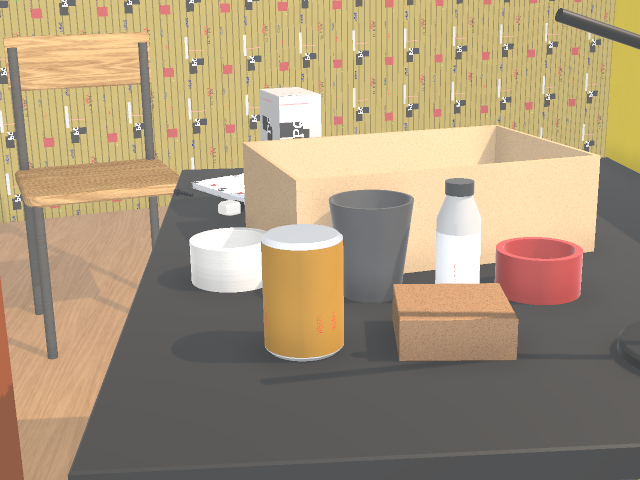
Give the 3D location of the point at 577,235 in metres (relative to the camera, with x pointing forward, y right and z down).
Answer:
(1.129, 0.314, -0.005)

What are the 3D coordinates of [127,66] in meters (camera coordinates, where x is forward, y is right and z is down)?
(2.814, -0.586, -0.528)

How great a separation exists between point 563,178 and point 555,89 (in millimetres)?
3959

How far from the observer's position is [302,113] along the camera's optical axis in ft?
4.123

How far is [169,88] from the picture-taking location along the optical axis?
4.124 meters

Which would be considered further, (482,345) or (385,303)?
(385,303)

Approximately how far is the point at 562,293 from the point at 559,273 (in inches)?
0.90

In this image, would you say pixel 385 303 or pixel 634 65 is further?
pixel 634 65

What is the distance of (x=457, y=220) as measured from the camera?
3.072 feet

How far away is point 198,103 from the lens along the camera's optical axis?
4190mm

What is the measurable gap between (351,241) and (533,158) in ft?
1.331

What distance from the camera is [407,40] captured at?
4493mm

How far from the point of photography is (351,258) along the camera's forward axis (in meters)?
0.964

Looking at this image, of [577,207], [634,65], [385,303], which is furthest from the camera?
[634,65]

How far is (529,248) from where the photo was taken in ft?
3.380

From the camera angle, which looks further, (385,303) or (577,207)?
(577,207)

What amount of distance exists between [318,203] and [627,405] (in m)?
0.411

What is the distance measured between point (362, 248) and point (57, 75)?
203.5cm

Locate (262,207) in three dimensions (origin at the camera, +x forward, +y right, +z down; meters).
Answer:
(1.166, -0.072, -0.041)

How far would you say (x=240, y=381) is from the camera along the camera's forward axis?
79.1cm

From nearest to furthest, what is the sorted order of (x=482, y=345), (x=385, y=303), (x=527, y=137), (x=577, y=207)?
(x=482, y=345), (x=385, y=303), (x=577, y=207), (x=527, y=137)

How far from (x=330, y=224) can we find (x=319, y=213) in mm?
19

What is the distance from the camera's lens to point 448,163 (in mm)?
1335
